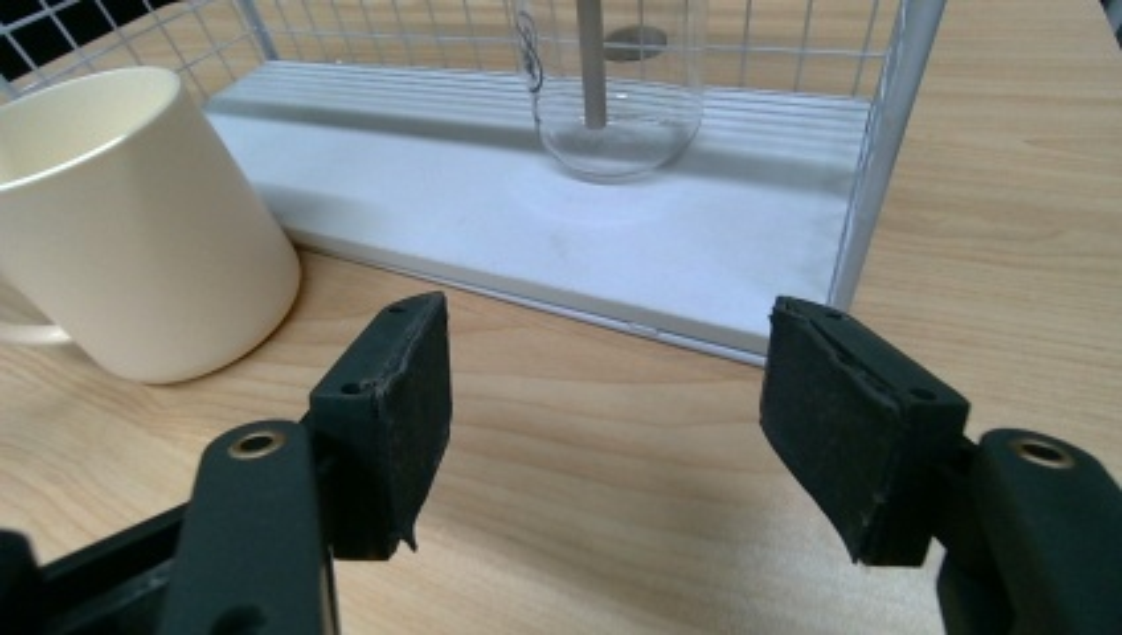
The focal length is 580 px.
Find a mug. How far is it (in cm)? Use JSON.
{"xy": [149, 257], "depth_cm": 18.6}
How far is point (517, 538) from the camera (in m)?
0.162
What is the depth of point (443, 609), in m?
0.152
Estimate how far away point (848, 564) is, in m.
0.144
